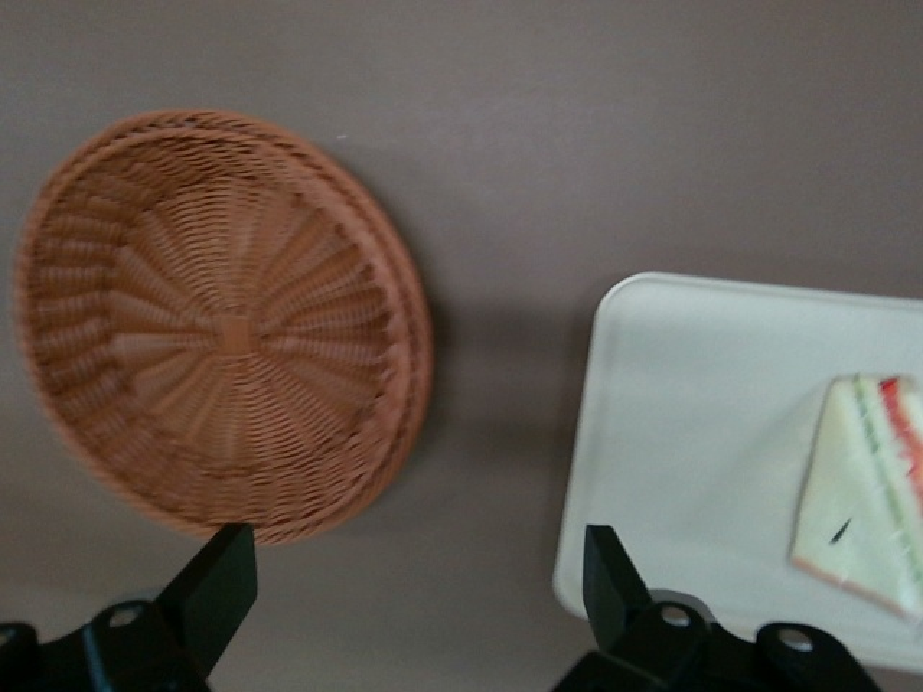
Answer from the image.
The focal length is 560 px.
the sandwich at (866, 483) left-right offset - 0.294 m right
the tray at (679, 431) left-right offset - 0.166 m right
the basket at (217, 323) left-right offset - 0.167 m left
